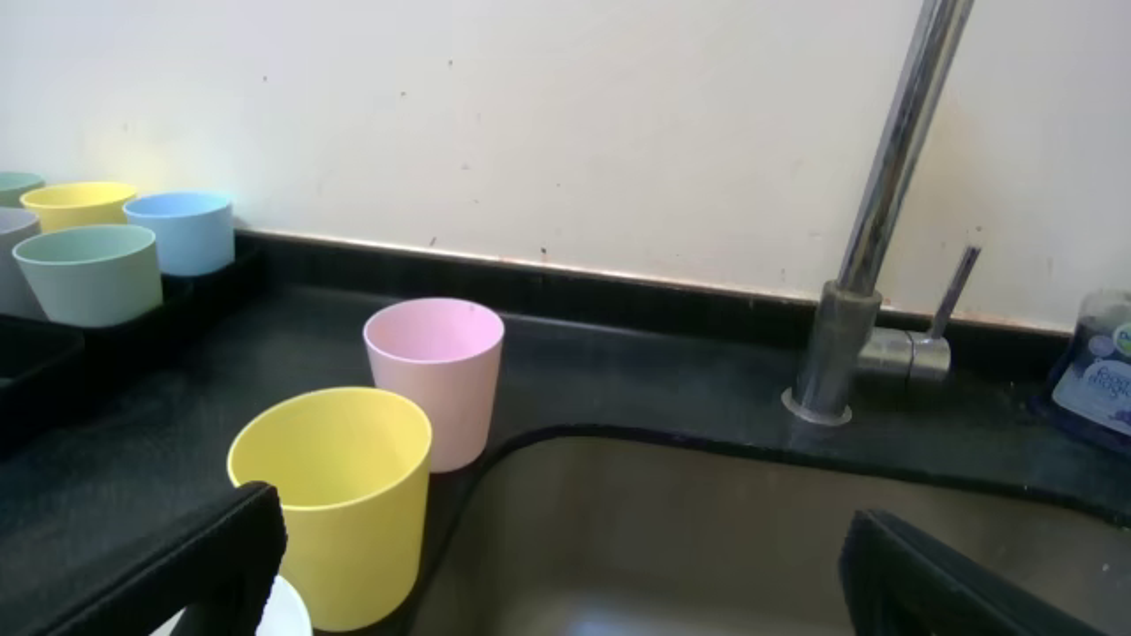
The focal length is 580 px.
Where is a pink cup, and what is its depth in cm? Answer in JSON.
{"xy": [437, 378], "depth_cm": 29.4}
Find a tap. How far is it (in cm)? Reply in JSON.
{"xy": [884, 212], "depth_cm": 34.1}
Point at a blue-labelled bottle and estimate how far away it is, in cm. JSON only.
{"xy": [1096, 378], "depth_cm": 39.3}
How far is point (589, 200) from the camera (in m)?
0.472
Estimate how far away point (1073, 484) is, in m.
0.357
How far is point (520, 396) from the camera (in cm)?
40.3
